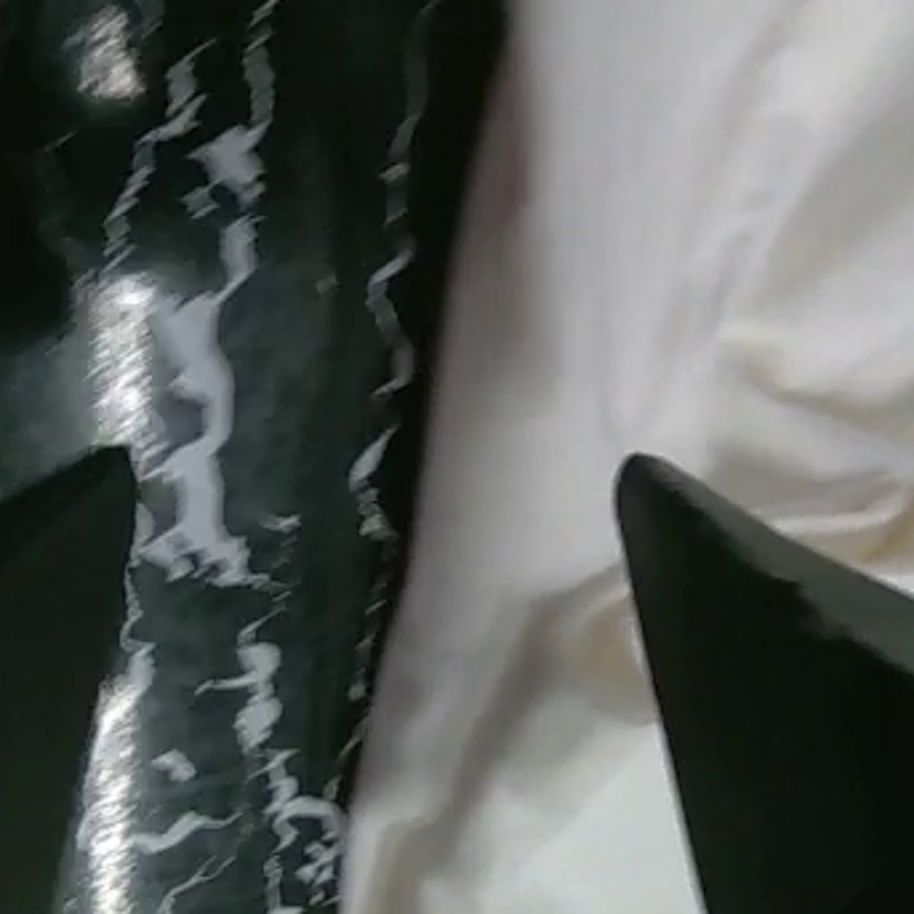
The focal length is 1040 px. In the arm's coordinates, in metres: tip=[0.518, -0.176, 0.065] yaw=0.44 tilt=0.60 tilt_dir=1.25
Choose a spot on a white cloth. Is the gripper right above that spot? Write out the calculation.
White cloth: at (856, 134)
Going straight down, the gripper lands at: (276, 357)
Gap right in the image: about 0.110 m
Gap up in the image: about 0.034 m
Image right, in the arm's axes = (cos(yaw), sin(yaw)) = (cos(0.44), sin(0.44)) = (0.905, 0.426)
Image up, in the arm's axes = (-sin(yaw), cos(yaw)) = (-0.426, 0.905)
Move = gap right * image right + gap up * image up = 0.110 * (0.905, 0.426) + 0.034 * (-0.426, 0.905) = (0.085, 0.078) m
Goal = tip + move = (0.518, -0.176) + (0.085, 0.078) = (0.603, -0.098) m
Distance to move = sqrt(0.085^2 + 0.078^2) = 0.115 m
Lined up (within 0.02 m)? 0.115 >= 0.02, so no
